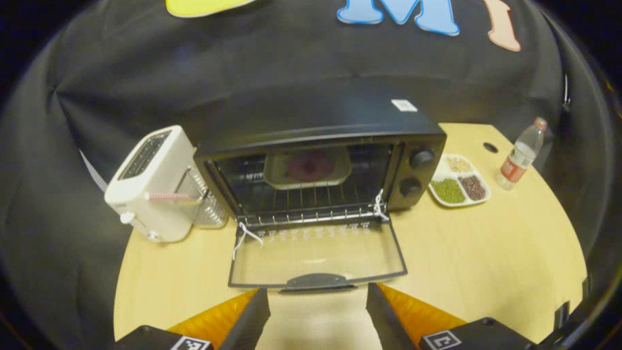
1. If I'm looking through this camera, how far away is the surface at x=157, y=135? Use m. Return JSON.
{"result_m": 0.414}
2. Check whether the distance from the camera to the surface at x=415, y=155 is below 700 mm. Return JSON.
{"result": true}
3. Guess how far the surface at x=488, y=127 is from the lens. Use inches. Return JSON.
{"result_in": 23.4}
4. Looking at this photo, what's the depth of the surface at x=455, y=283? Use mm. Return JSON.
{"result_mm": 256}
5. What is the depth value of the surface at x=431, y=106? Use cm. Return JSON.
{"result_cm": 57.4}
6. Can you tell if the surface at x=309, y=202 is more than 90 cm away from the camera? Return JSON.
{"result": false}
